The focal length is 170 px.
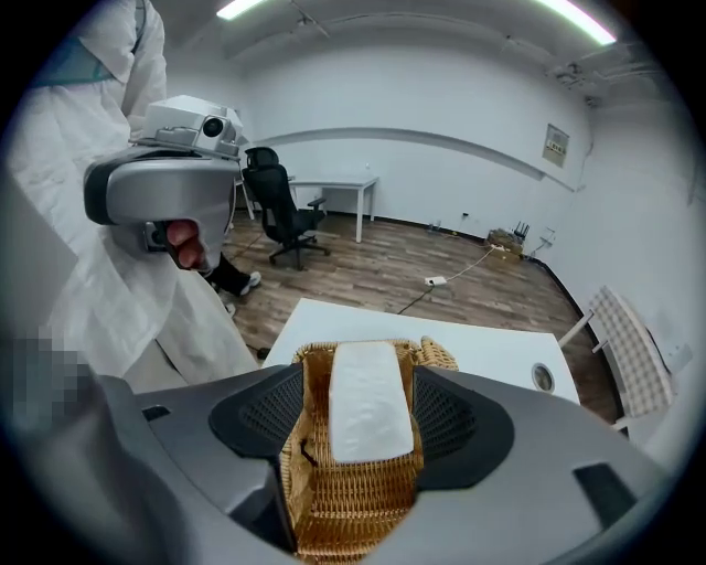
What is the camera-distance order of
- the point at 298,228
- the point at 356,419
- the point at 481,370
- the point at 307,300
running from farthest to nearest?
the point at 298,228 → the point at 307,300 → the point at 481,370 → the point at 356,419

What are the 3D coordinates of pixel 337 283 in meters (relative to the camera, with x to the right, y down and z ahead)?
(-0.150, -0.017, 1.516)

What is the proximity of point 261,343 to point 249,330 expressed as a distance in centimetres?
17.1

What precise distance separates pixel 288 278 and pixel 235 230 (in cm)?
193.0

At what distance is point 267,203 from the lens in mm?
1213

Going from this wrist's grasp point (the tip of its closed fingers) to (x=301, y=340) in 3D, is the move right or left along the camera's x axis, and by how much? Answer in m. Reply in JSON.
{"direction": "left", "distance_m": 0.080}

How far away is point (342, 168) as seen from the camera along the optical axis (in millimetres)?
2267

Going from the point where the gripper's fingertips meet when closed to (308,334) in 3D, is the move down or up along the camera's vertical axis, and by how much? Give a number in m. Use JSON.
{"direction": "down", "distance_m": 0.033}

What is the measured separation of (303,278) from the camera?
156.0 cm

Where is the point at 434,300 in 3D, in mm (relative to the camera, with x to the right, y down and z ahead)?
(697, 137, 1361)

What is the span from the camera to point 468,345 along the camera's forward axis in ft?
0.820

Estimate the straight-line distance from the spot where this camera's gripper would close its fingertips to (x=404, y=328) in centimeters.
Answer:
20.3

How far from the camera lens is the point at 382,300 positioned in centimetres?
136.7

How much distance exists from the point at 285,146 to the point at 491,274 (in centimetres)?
360.9

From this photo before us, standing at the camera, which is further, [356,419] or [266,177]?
[266,177]

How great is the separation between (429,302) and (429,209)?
169.6cm

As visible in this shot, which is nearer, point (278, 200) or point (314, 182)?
point (278, 200)

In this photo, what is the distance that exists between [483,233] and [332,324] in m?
2.976

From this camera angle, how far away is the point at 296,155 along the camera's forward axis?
89.98 inches

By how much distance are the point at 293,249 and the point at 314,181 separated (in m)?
0.842

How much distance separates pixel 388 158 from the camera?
201.1cm

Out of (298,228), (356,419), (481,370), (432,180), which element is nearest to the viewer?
(356,419)

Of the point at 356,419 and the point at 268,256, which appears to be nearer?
the point at 356,419

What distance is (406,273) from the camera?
64.66 inches

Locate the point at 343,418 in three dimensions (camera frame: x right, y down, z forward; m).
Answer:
(-0.007, 0.092, 0.097)

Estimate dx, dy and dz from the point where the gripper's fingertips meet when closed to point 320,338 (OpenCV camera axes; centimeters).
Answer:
(-4.9, 3.7, 16.5)

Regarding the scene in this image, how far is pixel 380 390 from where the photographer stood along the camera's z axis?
0.113m
